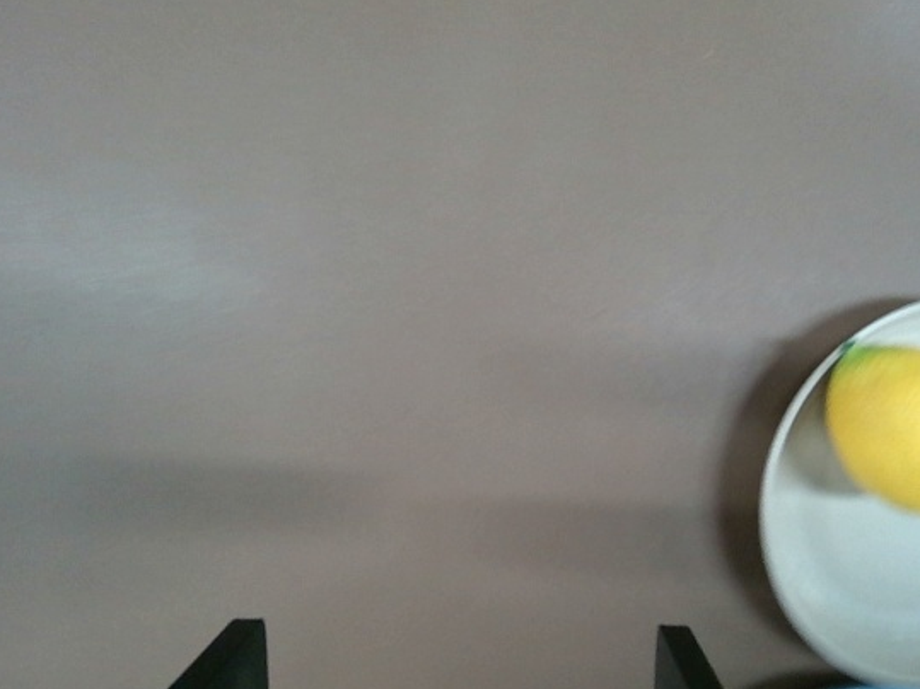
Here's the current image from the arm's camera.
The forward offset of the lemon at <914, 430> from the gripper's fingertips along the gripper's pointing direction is 10.6 cm.
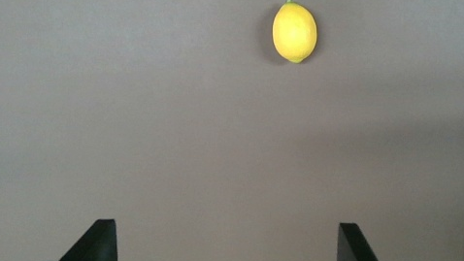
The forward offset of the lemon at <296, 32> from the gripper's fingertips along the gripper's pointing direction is 39.6 cm.
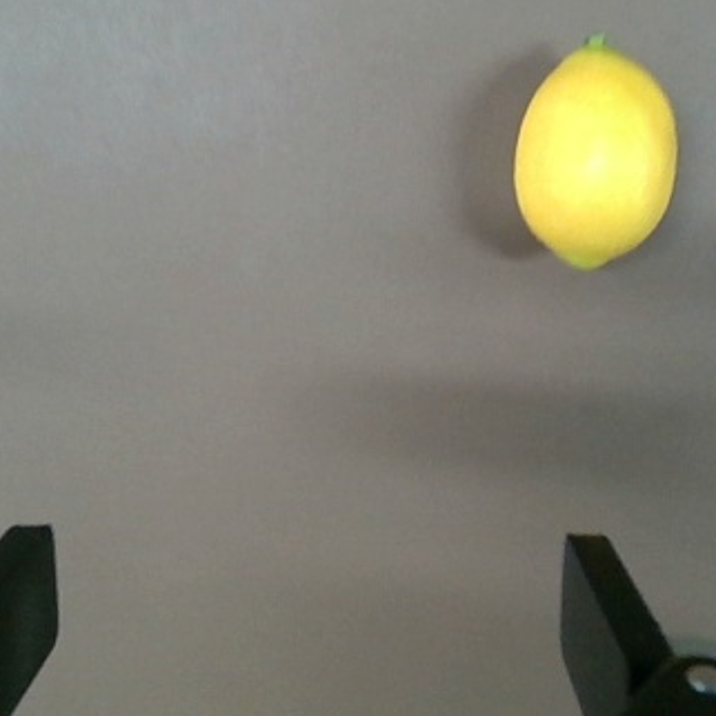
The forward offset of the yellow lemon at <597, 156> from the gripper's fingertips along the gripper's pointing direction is 18.3 cm.
